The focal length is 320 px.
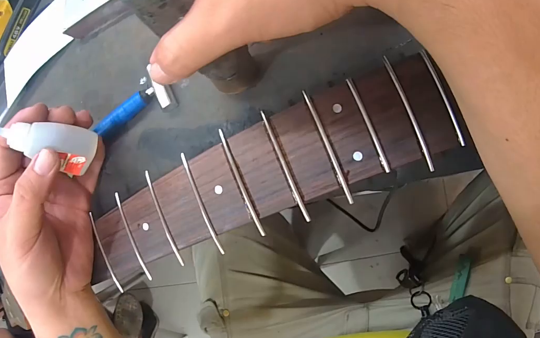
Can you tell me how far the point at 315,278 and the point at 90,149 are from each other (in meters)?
0.36

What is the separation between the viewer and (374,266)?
901 mm

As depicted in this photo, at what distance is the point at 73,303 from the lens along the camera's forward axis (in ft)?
0.66

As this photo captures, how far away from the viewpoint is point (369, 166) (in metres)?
0.17

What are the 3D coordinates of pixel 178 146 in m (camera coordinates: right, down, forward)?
(-0.066, -0.018, 0.228)

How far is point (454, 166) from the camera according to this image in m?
0.17

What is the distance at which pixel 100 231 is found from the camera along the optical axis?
22.7cm

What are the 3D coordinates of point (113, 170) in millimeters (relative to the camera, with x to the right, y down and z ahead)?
(-130, -4, 245)

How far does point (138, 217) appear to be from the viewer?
0.21 meters

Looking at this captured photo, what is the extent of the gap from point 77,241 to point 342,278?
0.84 m

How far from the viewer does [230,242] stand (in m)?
0.45

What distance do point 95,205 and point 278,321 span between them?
282 millimetres

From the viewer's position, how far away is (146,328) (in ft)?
3.40

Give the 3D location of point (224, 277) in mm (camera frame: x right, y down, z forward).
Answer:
(-65, 151, 431)

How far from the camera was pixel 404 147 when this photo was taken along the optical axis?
166 millimetres
